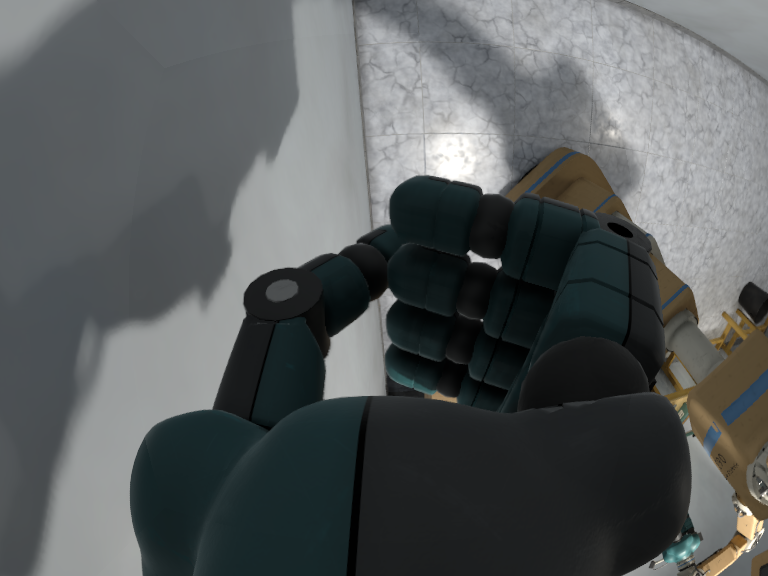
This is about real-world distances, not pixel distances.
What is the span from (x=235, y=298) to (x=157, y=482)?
19.8 centimetres

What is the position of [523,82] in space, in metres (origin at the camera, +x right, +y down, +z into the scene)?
(0.590, -0.870, 1.097)

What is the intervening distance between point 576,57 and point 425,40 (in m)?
0.682

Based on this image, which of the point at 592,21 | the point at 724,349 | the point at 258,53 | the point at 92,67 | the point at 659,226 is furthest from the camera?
the point at 724,349

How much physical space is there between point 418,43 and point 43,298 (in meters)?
1.403

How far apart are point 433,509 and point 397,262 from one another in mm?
103

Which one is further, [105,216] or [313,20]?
[313,20]

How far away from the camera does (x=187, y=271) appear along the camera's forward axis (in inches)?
6.35

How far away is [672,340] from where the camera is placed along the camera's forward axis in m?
0.618

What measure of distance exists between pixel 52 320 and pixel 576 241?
174mm

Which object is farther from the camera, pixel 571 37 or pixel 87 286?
pixel 571 37

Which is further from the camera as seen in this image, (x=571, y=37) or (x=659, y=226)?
(x=659, y=226)

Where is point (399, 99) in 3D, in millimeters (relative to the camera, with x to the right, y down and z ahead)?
(63, -770, 1174)

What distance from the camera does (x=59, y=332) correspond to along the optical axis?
2.89 inches

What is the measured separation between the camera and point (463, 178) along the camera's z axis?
53.22 inches

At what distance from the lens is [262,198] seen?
27.1 centimetres

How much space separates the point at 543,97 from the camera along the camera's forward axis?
44.21 inches

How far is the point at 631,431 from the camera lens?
3.0 cm

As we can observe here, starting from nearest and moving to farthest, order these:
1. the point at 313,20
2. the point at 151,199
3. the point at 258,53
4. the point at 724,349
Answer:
the point at 151,199
the point at 258,53
the point at 313,20
the point at 724,349

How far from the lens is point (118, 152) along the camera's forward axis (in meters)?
0.101

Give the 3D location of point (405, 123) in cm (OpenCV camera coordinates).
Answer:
(8.9, -68.3, 122.9)

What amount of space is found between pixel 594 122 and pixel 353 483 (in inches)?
66.49

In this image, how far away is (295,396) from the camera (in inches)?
3.44
